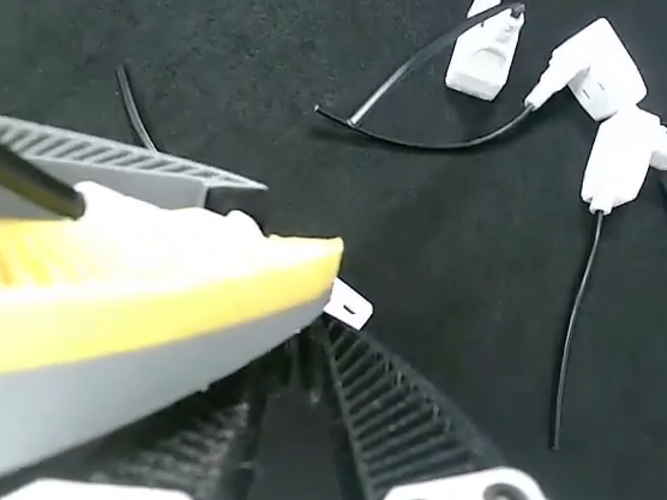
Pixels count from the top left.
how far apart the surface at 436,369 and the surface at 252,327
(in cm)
20.9 centimetres
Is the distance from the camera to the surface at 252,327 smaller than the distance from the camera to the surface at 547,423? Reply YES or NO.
YES
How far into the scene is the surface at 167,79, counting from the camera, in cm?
28.1 centimetres
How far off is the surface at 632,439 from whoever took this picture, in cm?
27.6 centimetres
